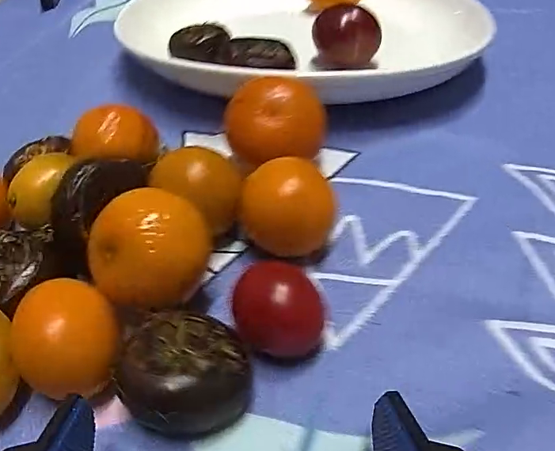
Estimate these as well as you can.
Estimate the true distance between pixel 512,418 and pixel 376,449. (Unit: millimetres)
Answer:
About 50mm
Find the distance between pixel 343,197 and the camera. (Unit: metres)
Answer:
About 0.212m
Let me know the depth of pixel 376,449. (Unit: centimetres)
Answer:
About 11.2cm
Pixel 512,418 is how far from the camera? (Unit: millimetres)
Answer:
About 128mm
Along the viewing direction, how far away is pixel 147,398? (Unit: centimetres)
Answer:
About 12.2cm
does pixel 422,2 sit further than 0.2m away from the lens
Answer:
Yes
